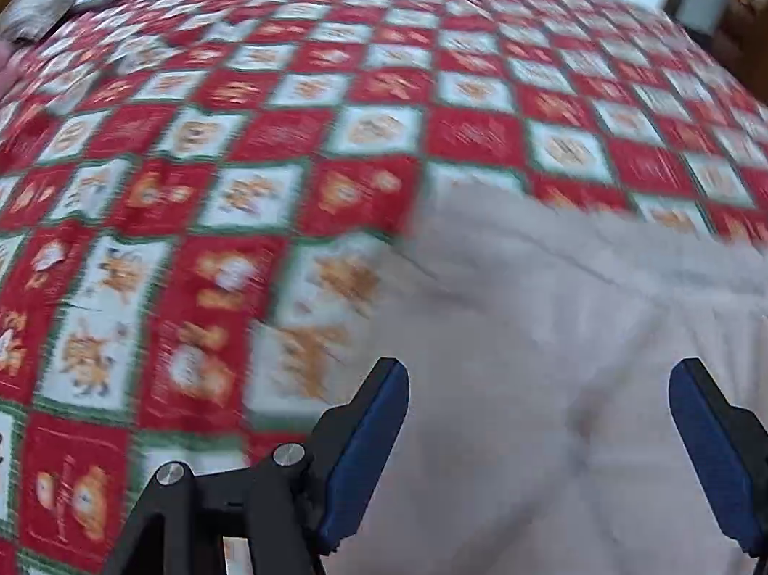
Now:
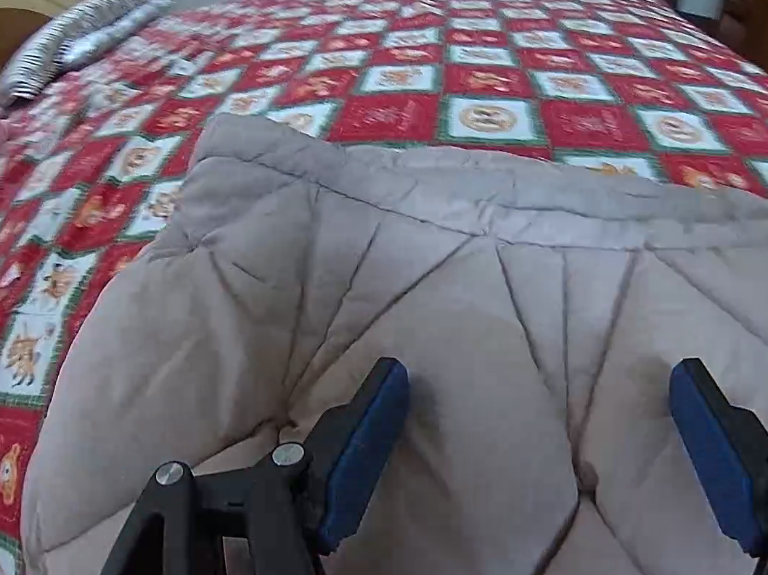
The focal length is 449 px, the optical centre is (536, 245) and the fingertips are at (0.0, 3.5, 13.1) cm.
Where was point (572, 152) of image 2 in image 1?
[640, 195]
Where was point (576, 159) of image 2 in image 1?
[645, 203]
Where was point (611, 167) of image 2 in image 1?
[675, 216]
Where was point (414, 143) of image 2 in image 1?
[512, 171]
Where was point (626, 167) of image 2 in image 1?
[685, 216]
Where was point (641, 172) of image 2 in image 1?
[696, 221]
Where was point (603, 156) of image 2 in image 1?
[665, 202]
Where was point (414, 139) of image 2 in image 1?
[511, 166]
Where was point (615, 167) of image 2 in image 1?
[677, 215]
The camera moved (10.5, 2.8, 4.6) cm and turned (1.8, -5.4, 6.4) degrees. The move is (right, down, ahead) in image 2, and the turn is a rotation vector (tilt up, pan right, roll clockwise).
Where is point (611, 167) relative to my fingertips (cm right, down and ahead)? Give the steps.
Same point in image 1: (675, 216)
Lens distortion: small
Without the rotation = (675, 216) rotated by (-1.8, 5.4, -6.4) degrees = (719, 211)
Parallax in x = 719 - 611 = 108 px
Pixels from centre = 719 - 536 = 183 px
Depth = (focal length * move right - pixels from centre * move ahead) / parallax = (449 * 10.5 - 183 * 4.6) / 108 = (4714.5 - 841.8) / 108 = 3872.7 / 108 = 35.9 cm
Right of the camera = (x - centre x) * depth / focal length = (611 - 536) * 35.9 / 449 = 6.0 cm
Down from the camera = (y - centre y) * depth / focal length = (167 - 245) * 35.9 / 449 = -6.2 cm
From the fingertips = (right, down, depth) - fingertips = (6.0, -6.2, 35.9) - (0.0, 3.5, 13.1) = (6.0, -9.7, 22.8) cm
Between the fingers? no
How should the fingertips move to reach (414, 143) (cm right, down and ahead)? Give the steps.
Same point in image 1: (512, 171)
Lens distortion: small
Without the rotation = (512, 171) rotated by (-1.8, 5.4, -6.4) degrees = (547, 186)
Parallax in x = 547 - 414 = 133 px
Pixels from centre = 547 - 536 = 11 px
Depth = (focal length * move right - pixels from centre * move ahead) / parallax = (449 * 10.5 - 11 * 4.6) / 133 = (4714.5 - 50.6) / 133 = 4663.9 / 133 = 35.1 cm
Right of the camera ~ -10.0 cm
Down from the camera ~ -8.4 cm
From the fingertips = (right, down, depth) - fingertips = (-10.0, -8.4, 35.1) - (0.0, 3.5, 13.1) = (-10.0, -11.9, 22.0) cm
Between the fingers? no
